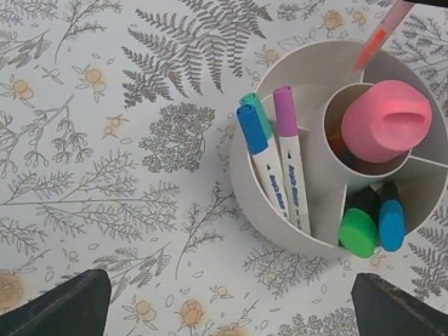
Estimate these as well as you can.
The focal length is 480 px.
**Is the green cap at column 356, row 229 leftward or rightward of the gripper?**
right

**whats the distance to the pink-capped bottle at column 390, row 122 from the gripper fingers
(Unit: m) No need to be exact. Leave out the unit.**
0.16

**Please find the distance between the blue cap at column 390, row 225 and the gripper's fingertips. (Unit: m) No need to be exact. Leave out the unit.**
0.18

**you're the gripper. is the bowl at column 256, row 189 less than 0.07 meters from your fingertips? (yes/no)**
No.

**Teleop check — nudging the hand 0.046 meters forward, would it still be short of the green cap at column 356, row 229? (yes/no)**
Yes.

